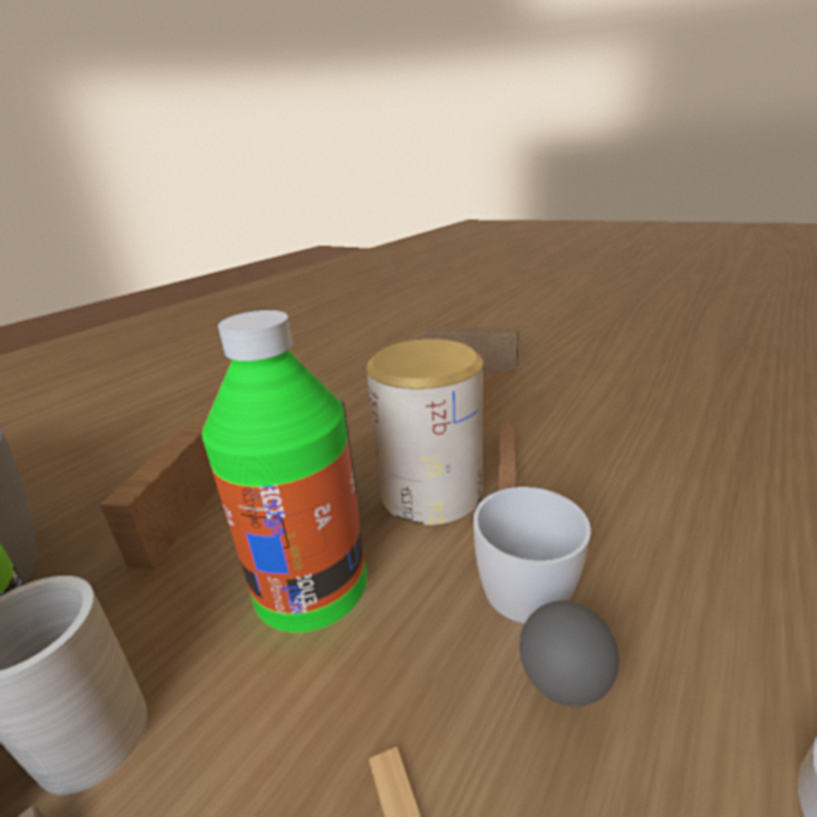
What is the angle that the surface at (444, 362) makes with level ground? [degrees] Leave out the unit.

0

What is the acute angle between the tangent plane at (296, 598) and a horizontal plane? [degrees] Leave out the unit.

90

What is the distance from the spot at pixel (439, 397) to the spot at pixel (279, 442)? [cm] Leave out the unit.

10.5

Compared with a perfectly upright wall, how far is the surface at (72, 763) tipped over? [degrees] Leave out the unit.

2

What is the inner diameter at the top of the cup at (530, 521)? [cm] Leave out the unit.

5.6

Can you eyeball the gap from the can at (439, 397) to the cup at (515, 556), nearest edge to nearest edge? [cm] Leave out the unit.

3.6

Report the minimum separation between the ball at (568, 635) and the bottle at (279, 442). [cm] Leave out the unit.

9.3

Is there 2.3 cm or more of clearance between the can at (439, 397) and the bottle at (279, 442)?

yes

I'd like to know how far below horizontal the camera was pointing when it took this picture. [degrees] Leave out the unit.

28

